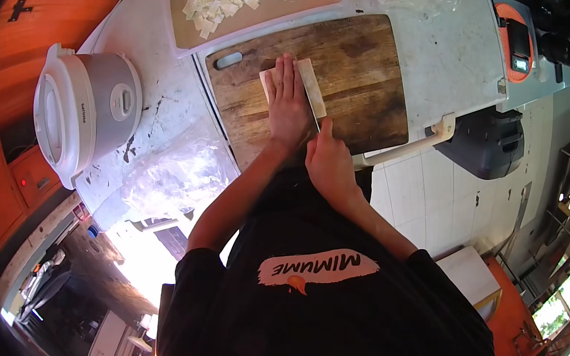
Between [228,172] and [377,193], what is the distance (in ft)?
4.302

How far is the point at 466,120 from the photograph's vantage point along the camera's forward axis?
75.4cm

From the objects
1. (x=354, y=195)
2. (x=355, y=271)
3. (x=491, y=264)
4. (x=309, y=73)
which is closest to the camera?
(x=355, y=271)

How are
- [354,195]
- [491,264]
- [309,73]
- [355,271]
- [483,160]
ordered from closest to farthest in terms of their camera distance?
1. [355,271]
2. [354,195]
3. [309,73]
4. [483,160]
5. [491,264]

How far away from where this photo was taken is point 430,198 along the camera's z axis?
1522 millimetres

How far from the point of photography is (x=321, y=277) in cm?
22.6

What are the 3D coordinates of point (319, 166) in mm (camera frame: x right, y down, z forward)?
(53, -17, 341)

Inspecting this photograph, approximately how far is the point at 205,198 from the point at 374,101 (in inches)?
18.13

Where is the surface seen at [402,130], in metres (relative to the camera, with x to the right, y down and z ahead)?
(0.260, -0.105, 0.438)

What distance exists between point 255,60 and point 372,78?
243mm

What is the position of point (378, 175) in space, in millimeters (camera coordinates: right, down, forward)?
(651, -10, 1465)

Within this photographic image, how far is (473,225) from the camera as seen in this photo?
162.5 centimetres

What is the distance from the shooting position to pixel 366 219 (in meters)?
0.330

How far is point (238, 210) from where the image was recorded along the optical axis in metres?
0.387

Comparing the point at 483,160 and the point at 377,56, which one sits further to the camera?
the point at 483,160

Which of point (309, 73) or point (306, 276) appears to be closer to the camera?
point (306, 276)

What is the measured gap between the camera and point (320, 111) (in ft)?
1.319

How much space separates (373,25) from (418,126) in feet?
0.849

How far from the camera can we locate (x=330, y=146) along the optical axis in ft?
1.106

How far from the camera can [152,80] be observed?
445 mm

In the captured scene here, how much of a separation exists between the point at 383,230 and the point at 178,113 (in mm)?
500

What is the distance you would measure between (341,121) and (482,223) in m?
2.350

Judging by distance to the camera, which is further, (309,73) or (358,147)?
(358,147)
